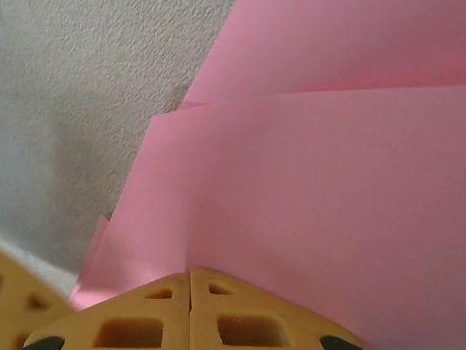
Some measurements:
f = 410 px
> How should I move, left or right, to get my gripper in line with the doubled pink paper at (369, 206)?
right
